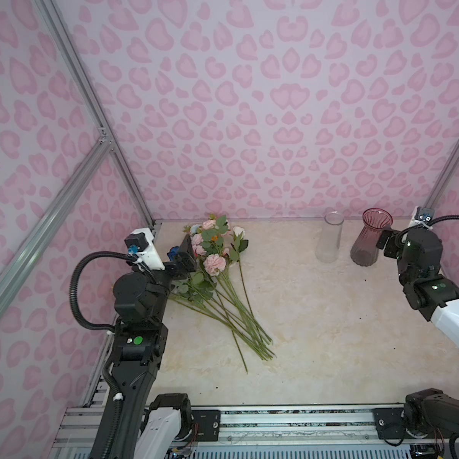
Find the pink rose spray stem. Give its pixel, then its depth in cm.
(220, 301), 96.7 cm
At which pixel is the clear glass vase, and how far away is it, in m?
(326, 252), 1.120 m
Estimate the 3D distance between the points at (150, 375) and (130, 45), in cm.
83.4
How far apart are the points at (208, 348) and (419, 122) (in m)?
1.000
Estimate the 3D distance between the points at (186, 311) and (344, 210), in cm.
76.0
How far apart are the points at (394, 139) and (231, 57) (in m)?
0.596
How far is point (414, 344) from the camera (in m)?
0.879
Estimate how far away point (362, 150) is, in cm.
102.7
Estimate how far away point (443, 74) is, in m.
0.842
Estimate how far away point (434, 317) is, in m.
0.544
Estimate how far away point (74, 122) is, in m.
0.812
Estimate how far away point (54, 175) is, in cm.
74.1
